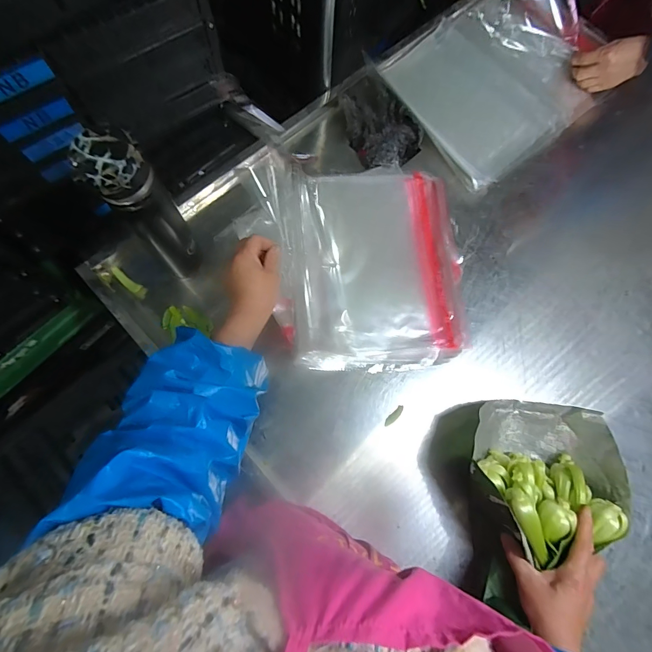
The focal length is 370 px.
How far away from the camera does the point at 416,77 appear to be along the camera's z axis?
0.691 metres

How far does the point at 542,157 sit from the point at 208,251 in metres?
0.634

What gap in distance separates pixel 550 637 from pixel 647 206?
28.04 inches

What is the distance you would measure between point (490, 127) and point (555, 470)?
0.596 meters

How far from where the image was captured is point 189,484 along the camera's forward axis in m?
0.308

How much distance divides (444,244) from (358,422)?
1.057 ft

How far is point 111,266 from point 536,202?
0.736m

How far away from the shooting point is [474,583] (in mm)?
473

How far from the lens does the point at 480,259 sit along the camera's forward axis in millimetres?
628

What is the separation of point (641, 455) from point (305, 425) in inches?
20.24

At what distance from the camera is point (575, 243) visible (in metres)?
0.649

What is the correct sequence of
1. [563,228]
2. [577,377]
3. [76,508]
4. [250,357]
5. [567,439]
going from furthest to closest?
[563,228] → [577,377] → [567,439] → [250,357] → [76,508]

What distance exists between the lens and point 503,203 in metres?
0.656

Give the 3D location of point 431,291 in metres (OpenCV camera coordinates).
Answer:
(0.172, -0.056, 0.594)

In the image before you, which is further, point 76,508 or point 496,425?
point 496,425

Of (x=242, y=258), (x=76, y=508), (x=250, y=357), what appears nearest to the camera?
(x=76, y=508)

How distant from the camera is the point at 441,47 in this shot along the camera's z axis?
0.704 metres

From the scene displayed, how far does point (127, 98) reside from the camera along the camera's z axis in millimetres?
454

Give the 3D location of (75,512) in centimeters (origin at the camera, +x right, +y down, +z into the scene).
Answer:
(-16.5, 12.3, 24.2)

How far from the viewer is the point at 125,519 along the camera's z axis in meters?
0.239

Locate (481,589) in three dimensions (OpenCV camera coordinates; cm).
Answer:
(19.7, 33.3, 46.2)

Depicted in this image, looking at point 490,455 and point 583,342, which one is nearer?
point 490,455

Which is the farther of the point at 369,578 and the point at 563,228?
the point at 563,228
